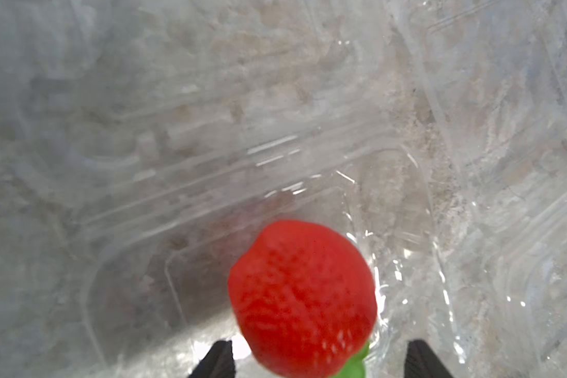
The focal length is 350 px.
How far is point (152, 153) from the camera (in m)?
0.107
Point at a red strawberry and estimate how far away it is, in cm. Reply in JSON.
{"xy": [303, 298], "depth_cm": 8.9}
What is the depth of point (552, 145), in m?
0.180
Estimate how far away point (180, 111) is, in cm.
10.9
